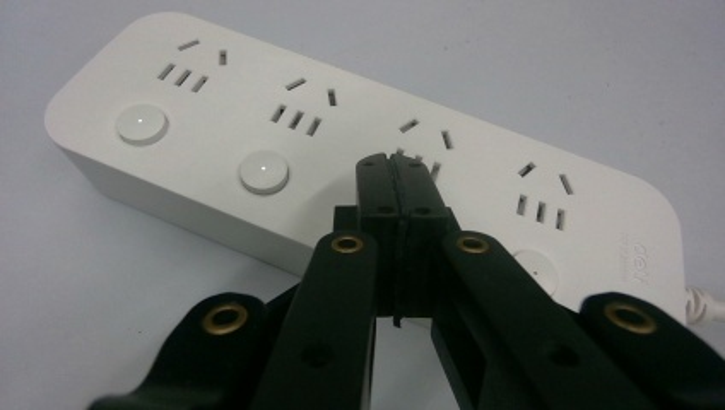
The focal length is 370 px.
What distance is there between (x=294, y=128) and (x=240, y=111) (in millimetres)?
19

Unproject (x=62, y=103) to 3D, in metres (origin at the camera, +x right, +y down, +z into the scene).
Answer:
(-0.096, -0.033, 0.117)

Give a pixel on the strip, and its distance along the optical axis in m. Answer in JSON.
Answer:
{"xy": [257, 110], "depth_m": 0.124}

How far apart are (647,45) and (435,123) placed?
171mm

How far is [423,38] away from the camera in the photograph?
19.3cm

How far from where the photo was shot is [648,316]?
6.1 centimetres

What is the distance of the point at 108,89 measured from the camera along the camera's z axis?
0.397 feet

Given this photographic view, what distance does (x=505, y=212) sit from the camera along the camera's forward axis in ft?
0.381

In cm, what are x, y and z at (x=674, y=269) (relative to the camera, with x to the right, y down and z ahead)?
(9.6, 2.0, 11.3)

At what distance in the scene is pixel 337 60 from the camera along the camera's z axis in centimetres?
18.0

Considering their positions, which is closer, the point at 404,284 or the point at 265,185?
the point at 404,284

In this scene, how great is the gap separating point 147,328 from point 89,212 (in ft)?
0.165

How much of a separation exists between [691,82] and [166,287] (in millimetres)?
272

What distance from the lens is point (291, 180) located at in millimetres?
114

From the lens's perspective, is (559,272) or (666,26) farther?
(666,26)

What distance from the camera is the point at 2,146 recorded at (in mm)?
142

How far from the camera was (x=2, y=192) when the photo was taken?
5.29 inches

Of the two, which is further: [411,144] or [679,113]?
[679,113]
